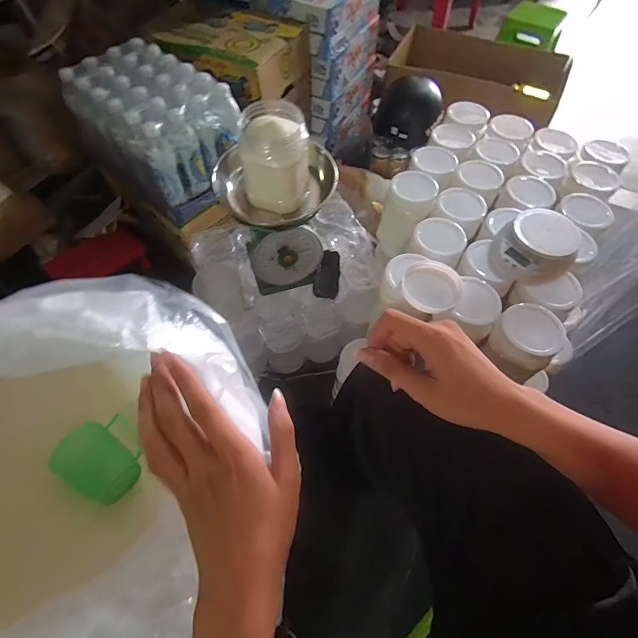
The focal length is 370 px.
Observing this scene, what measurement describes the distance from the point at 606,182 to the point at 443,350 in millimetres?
720

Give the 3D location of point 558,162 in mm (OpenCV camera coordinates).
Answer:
(488, -319, 753)

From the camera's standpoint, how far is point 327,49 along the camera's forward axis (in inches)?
41.46

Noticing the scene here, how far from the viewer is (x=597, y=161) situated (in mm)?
774

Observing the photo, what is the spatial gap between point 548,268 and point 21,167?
1422 mm

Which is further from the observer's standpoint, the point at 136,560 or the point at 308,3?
the point at 308,3

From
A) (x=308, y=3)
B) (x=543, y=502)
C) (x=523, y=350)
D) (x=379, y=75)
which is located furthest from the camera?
(x=379, y=75)

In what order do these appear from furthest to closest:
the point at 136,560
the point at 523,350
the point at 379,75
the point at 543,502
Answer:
the point at 379,75, the point at 523,350, the point at 543,502, the point at 136,560

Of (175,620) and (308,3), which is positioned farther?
(308,3)

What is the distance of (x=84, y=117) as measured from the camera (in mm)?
878

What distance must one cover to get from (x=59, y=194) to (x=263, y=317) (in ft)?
2.514

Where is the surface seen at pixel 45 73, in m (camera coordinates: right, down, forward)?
(-0.849, -0.758, 1.119)

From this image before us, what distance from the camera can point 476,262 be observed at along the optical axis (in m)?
0.668

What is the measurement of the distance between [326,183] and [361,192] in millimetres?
570

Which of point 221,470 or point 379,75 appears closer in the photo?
point 221,470

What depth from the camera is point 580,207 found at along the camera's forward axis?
689 mm

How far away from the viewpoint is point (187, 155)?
82.3 cm

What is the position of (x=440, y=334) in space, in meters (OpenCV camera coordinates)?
(0.101, 0.013, 0.305)

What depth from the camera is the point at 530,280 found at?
0.601 meters

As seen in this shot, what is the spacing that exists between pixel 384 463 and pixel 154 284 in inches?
12.75

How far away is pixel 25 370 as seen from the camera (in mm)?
293

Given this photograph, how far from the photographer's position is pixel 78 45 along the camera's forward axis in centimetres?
99.5

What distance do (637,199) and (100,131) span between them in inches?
75.29
